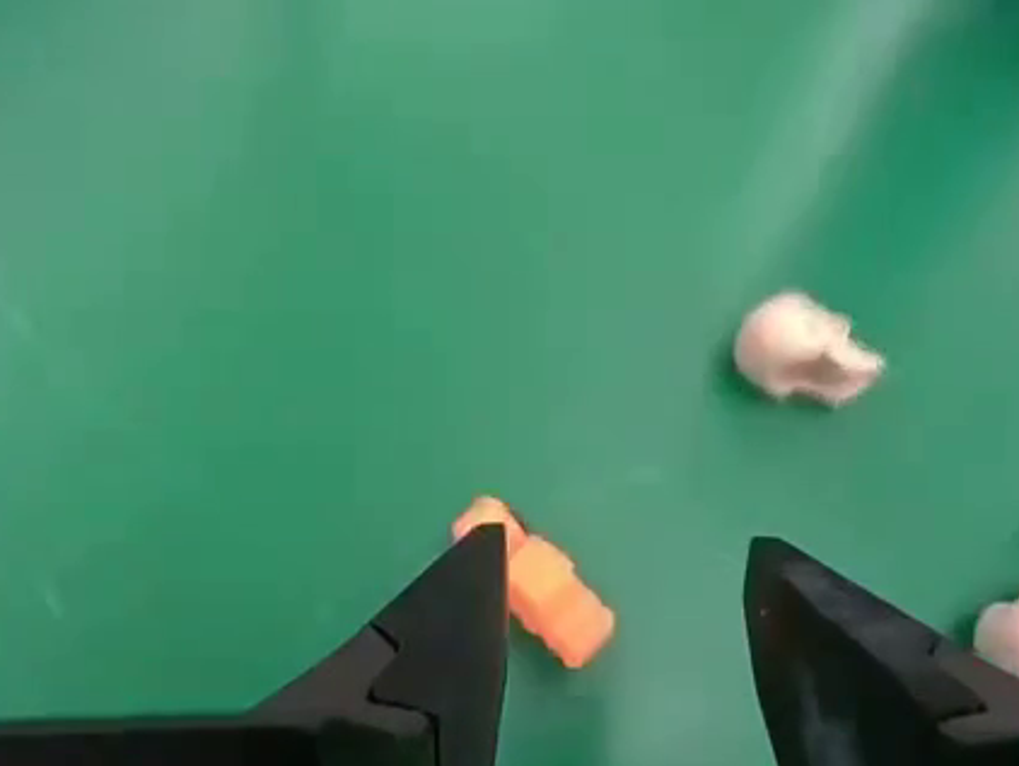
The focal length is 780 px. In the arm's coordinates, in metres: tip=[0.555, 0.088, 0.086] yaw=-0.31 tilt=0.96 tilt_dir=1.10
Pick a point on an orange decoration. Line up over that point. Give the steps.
Orange decoration: at (546, 593)
Where the gripper would land: (557, 660)
Gap right in the picture ≈ -0.002 m
Gap up in the picture ≈ 0.011 m
Picture right, in the arm's axes = (cos(yaw), sin(yaw)) = (cos(-0.31), sin(-0.31)) = (0.952, -0.305)
Picture up, in the arm's axes = (-sin(yaw), cos(yaw)) = (0.305, 0.952)
Move = gap right × picture right + gap up × picture up = -0.002 × (0.952, -0.305) + 0.011 × (0.305, 0.952) = (0.001, 0.011) m
Goal = tip + move = (0.555, 0.088) + (0.001, 0.011) = (0.556, 0.099) m
Length of the move = √(0.001² + 0.011²) = 0.011 m
Lined up already (within 0.02 m)? 0.011 < 0.02, so yes
